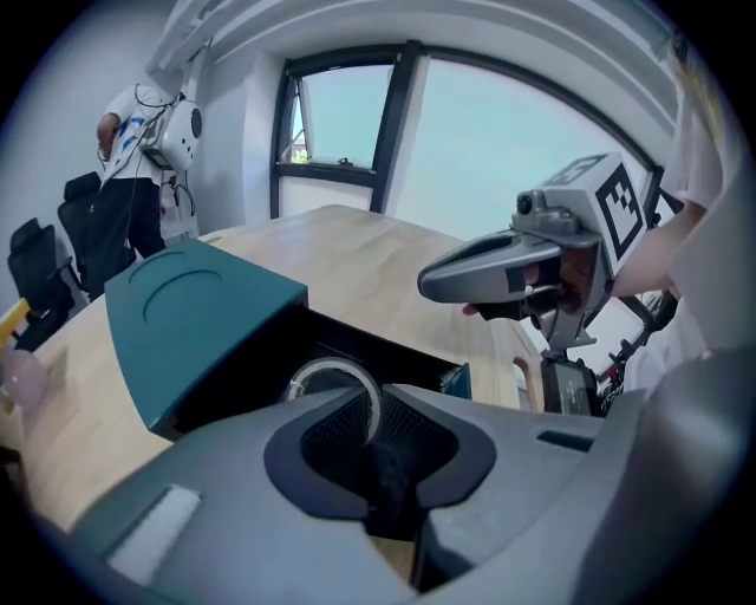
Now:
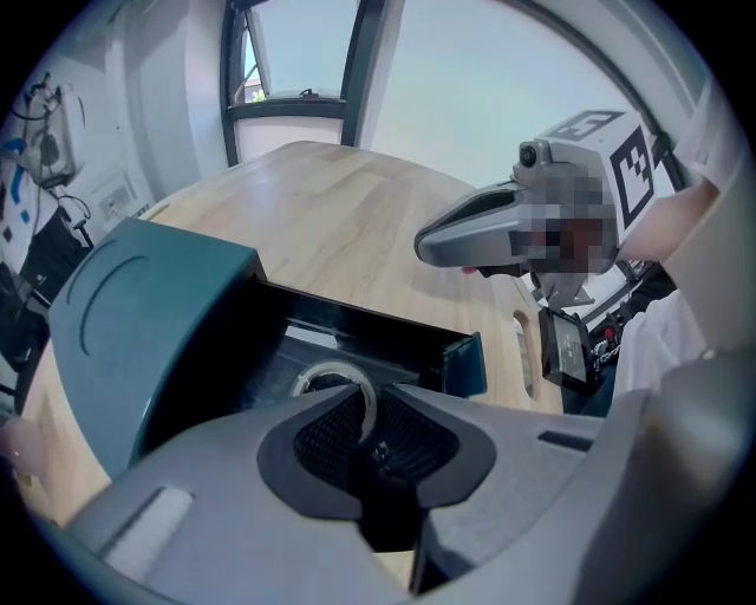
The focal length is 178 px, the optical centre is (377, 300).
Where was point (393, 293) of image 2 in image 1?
[403, 336]
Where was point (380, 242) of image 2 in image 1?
[396, 296]
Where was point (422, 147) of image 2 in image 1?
[439, 214]
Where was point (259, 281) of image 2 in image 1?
[305, 309]
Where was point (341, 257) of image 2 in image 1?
[364, 303]
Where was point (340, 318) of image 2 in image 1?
[360, 347]
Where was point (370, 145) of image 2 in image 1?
[393, 214]
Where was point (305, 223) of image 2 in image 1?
[336, 275]
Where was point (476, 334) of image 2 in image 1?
[466, 365]
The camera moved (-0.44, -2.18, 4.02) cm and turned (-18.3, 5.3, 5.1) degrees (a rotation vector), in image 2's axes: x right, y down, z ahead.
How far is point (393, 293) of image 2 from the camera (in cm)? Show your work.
In image 1: (403, 336)
Lens distortion: small
Without the rotation = (403, 336) rotated by (18.3, -5.3, -5.1) degrees = (387, 277)
Parallax in y = 277 - 293 = -16 px
Pixels from centre = 277 - 300 = -23 px
Depth = (focal length * move down - pixels from centre * move ahead) / parallax = (178 * (-2.18) - (-23) * 4.02) / (-16) = (-388.04 - (-92.46)) / (-16) = -295.58 / (-16) = 18.5 cm
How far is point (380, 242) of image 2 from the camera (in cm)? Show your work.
In image 1: (396, 296)
Lens distortion: small
Without the rotation = (396, 296) rotated by (18.3, -5.3, -5.1) degrees = (377, 236)
Parallax in y = 236 - 242 = -6 px, too small to triangulate
Depth by eye ≈ 23.5 cm
